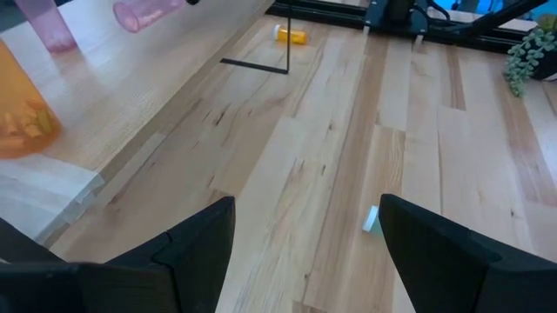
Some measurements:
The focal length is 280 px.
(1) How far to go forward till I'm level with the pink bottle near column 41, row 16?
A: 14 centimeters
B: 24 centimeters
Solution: A
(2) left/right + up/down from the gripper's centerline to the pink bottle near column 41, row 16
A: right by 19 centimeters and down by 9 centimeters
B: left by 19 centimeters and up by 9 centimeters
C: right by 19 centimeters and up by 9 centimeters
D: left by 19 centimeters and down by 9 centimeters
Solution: B
